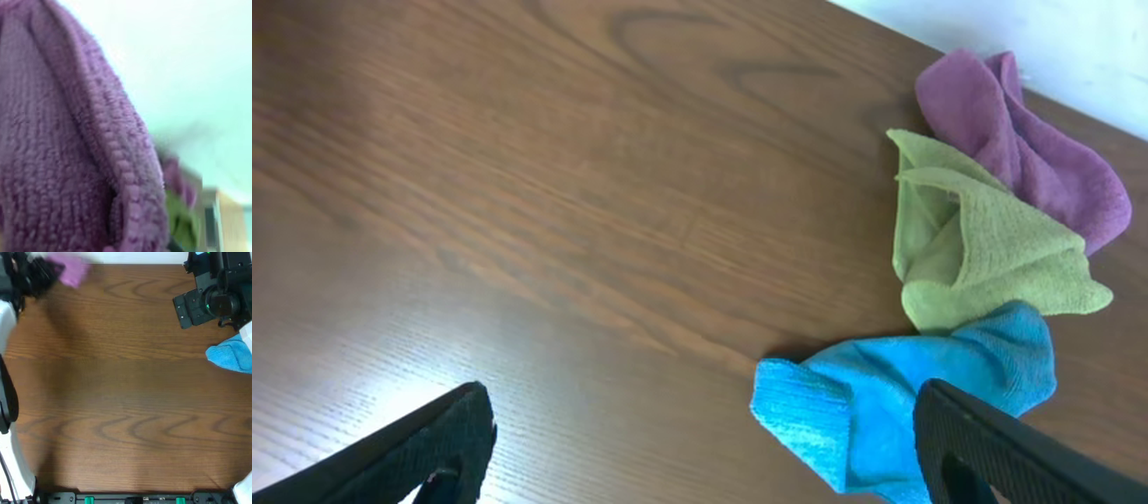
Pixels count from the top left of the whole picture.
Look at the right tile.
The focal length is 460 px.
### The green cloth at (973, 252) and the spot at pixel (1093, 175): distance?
166 mm

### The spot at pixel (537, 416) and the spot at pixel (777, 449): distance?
194 mm

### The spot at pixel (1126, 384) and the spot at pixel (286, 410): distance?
698 mm

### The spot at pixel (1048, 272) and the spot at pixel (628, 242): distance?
330 mm

